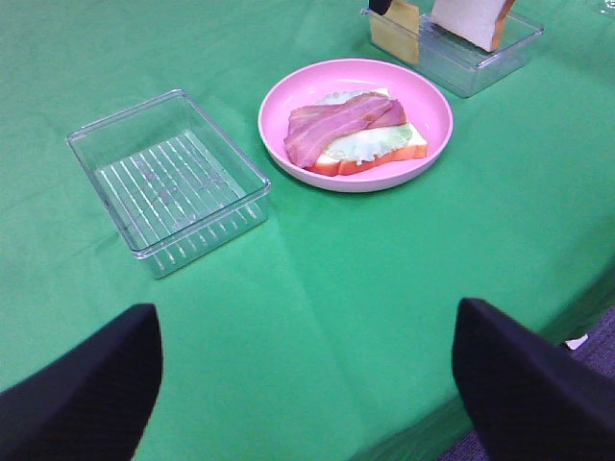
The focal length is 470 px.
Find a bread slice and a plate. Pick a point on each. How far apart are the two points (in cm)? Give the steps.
Bread slice: at (475, 19), depth: about 62.6 cm
Plate: at (317, 81), depth: about 57.8 cm
Difference in the image plane: about 22.7 cm
Depth difference = 62.6 - 57.8 = 4.8 cm
Distance = sqrt(difference in the image plane^2 + depth difference^2) = sqrt(22.7^2 + 4.8^2) = 23.2 cm
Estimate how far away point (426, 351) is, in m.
0.371
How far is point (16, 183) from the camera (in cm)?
50.8
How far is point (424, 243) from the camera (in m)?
0.439
